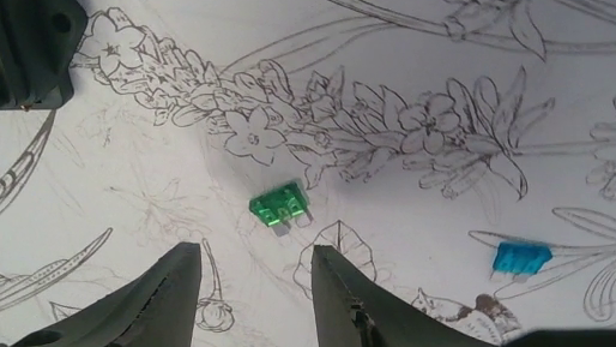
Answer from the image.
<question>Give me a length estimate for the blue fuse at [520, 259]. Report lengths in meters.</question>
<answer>0.019</answer>
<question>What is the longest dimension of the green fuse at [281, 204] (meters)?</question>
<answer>0.019</answer>
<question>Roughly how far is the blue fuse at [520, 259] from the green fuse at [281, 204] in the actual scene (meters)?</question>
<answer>0.094</answer>
